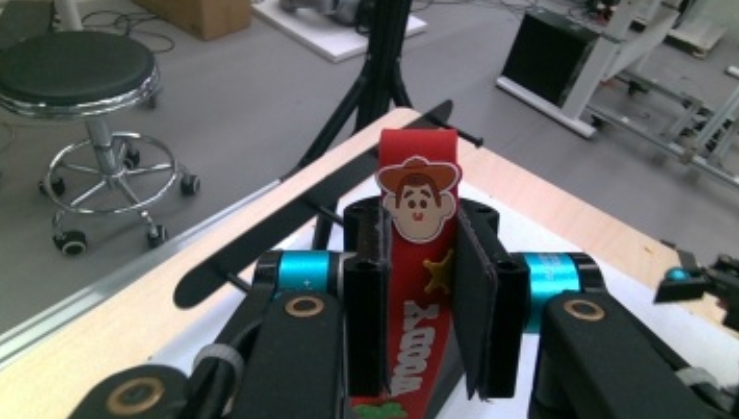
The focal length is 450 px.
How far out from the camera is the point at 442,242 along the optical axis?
0.302 ft

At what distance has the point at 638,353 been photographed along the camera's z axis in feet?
0.192

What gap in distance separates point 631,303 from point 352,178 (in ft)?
1.253

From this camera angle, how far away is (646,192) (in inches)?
69.09

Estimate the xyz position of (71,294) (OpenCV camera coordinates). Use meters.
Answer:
(-0.717, 0.206, 1.083)

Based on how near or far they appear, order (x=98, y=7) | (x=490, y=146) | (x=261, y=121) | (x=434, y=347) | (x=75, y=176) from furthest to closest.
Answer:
(x=98, y=7), (x=490, y=146), (x=261, y=121), (x=75, y=176), (x=434, y=347)

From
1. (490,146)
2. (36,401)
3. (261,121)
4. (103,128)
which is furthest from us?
(490,146)

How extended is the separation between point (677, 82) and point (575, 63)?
104.3 cm

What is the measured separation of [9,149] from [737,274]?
1.756 meters

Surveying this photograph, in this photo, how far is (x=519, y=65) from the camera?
6.858 ft

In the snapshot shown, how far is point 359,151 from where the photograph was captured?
0.631 meters

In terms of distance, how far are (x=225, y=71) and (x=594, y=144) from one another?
5.226ft

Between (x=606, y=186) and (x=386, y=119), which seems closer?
(x=386, y=119)

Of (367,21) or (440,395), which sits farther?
(367,21)

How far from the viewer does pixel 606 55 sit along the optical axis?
1.771 m

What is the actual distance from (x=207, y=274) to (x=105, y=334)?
9.54 inches

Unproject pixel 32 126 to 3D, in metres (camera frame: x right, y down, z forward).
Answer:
(-1.102, -0.272, 1.476)

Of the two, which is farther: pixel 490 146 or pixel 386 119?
pixel 490 146

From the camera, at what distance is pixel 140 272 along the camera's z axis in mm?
1144

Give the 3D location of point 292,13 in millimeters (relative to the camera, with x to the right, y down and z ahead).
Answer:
(-386, -981, 2274)

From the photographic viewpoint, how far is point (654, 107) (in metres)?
2.281

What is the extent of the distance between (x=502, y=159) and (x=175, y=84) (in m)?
1.509

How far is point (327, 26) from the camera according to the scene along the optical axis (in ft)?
7.359
